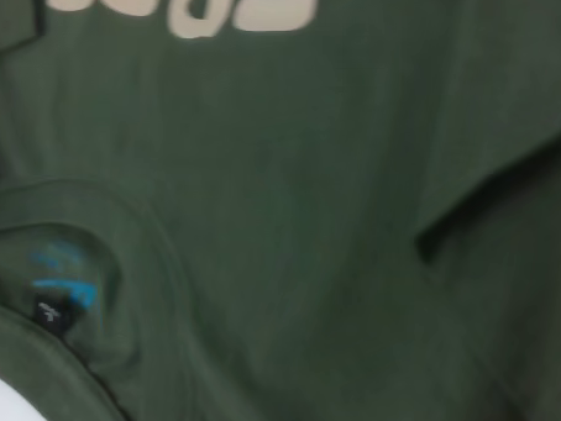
Point (288, 327) is at a depth of 24.7 centimeters.
Weighing point (158, 383) against point (373, 130) for camera distance, the nearer is point (373, 130).
Going straight from point (89, 250) to point (158, 383) covers 6.9 centimeters.
In terms of distance to the camera, between point (423, 379) and point (119, 324) the larger belongs to point (119, 324).
The straight-line distance between point (373, 130) and point (157, 384) is 12.5 centimeters.
Seen from the camera, point (157, 384) lies at a depth of 27.8 centimeters.
The distance from point (119, 324) to point (423, 379) is 13.3 centimeters.
Relative to the camera, point (89, 250) sits at a depth of 31.3 centimeters.
